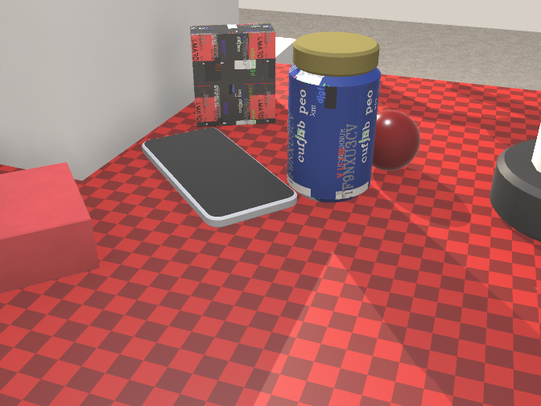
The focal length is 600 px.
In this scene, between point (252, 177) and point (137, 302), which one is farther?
point (252, 177)

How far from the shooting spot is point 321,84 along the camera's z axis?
378 millimetres

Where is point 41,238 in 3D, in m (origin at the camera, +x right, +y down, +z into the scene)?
(-0.126, 0.019, 0.331)

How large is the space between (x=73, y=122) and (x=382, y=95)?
0.322 metres

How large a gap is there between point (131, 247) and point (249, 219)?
0.080 meters

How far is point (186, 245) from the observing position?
1.239ft

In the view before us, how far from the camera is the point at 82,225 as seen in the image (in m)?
0.338

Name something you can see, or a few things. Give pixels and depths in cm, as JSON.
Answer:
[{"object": "phone", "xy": [218, 177], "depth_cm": 44.0}, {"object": "box", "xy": [233, 74], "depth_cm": 52.2}, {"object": "jar", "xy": [332, 114], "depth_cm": 38.5}, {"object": "ball", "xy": [394, 140], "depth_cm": 43.8}]

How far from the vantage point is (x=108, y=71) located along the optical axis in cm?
45.8

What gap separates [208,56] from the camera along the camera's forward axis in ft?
1.678

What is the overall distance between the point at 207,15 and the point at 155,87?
4.50 inches

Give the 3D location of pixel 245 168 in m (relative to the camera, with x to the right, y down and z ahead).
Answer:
(-0.019, -0.026, 0.452)

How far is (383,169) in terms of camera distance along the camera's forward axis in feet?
1.506

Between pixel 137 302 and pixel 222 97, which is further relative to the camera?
pixel 222 97

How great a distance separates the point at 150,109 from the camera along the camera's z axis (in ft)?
1.729

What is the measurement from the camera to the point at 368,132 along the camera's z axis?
402mm

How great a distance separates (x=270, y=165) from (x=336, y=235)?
0.363 ft
